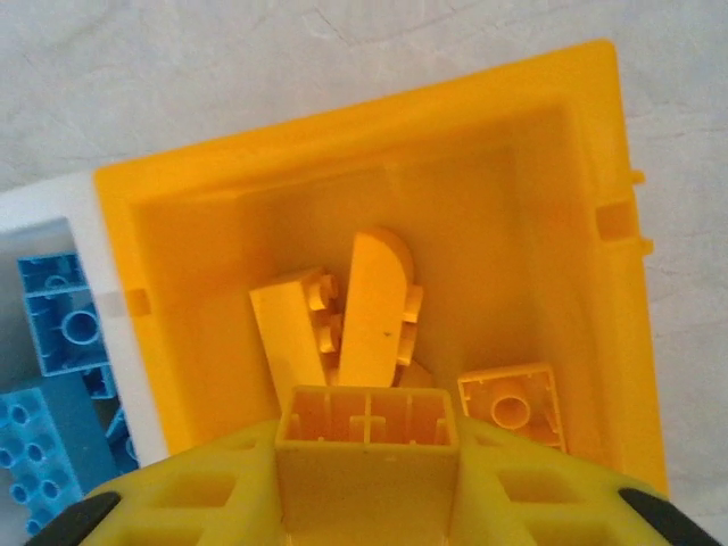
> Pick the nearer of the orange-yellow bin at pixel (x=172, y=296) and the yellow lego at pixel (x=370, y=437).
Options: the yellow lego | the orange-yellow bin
the yellow lego
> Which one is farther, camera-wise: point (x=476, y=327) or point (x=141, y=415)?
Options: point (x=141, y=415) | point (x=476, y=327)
point (x=476, y=327)
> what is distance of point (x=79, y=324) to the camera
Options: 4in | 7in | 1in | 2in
7in
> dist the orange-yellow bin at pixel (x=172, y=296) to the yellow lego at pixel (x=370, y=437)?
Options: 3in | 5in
3in
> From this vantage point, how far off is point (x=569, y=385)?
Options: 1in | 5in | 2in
5in
